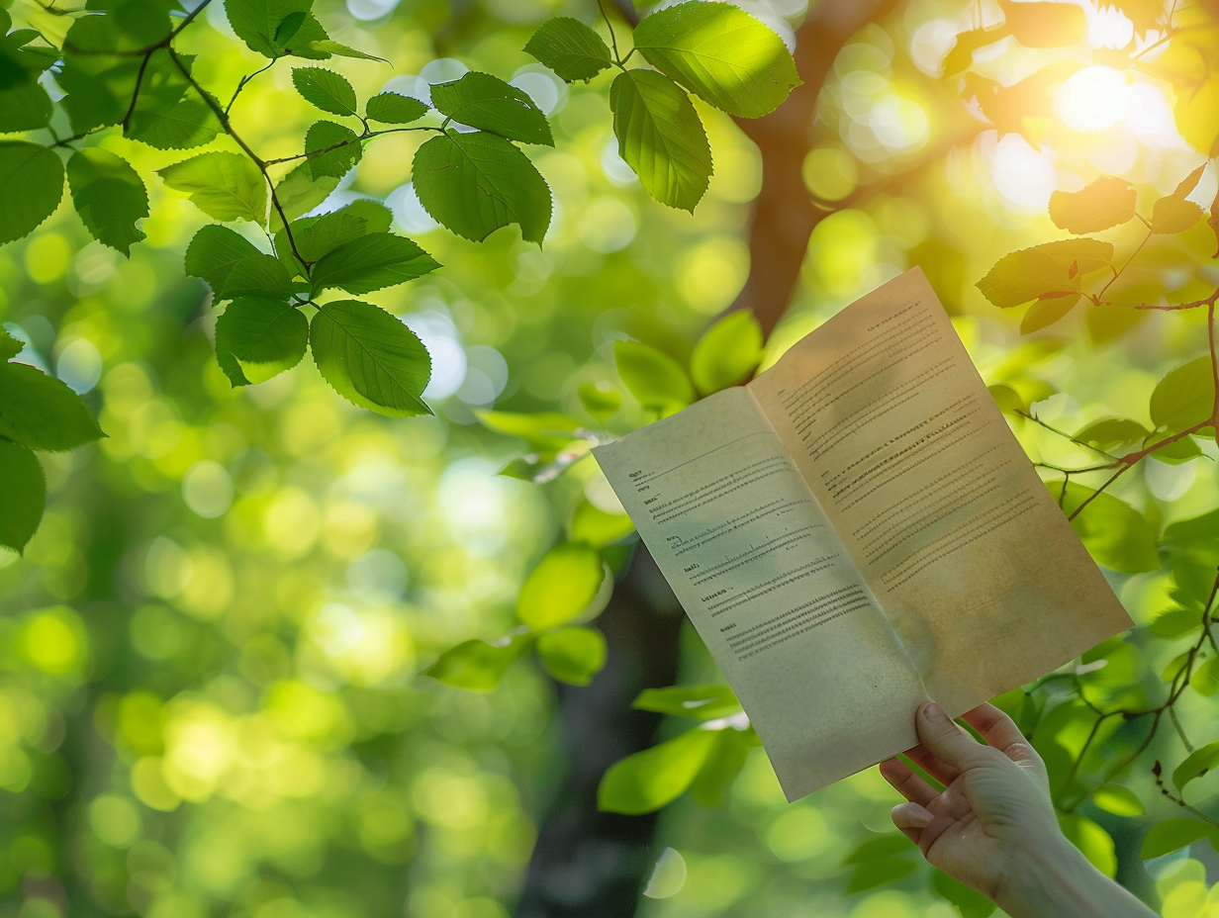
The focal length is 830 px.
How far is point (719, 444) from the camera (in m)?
0.544
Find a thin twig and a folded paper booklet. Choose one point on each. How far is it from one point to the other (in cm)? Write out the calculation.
Thin twig: at (242, 145), depth ≈ 35.8 cm
Folded paper booklet: at (861, 539), depth ≈ 52.7 cm
Gap across the image ≈ 37.1 cm
Depth gap = 52.7 − 35.8 = 16.9 cm
Total distance = √(gap across the image² + depth gap²) = √(37.1² + 16.9²) = 40.8 cm
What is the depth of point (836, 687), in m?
0.506
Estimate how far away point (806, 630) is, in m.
0.513
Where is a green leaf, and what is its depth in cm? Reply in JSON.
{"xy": [1044, 271], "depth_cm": 45.0}
